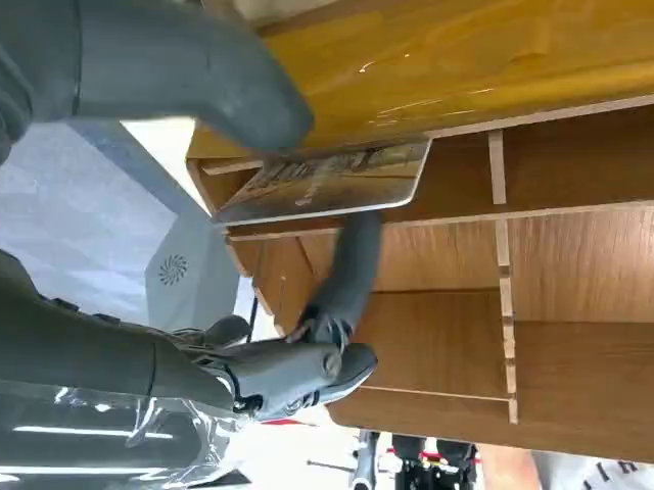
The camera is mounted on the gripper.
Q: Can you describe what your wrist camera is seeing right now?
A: Dark grey robotic fingers are around a thin, flat rectangular item with rounded corners and a printed picture on it. Behind it is a brown wooden unit divided into open compartments, and clear plastic wrap is visible at the lower left. Some blurry equipment can be seen in the bright background at the bottom.
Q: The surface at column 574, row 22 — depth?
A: 12.3 centimetres.
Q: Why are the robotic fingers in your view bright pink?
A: They aren't pink; they're dark grey.
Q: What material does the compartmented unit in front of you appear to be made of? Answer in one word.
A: Wood
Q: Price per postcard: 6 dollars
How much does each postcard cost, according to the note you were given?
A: Each postcard costs 6 dollars.
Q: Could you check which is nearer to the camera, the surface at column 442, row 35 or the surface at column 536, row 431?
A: The surface at column 442, row 35.
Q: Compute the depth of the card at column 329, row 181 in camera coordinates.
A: 12.0 centimetres.
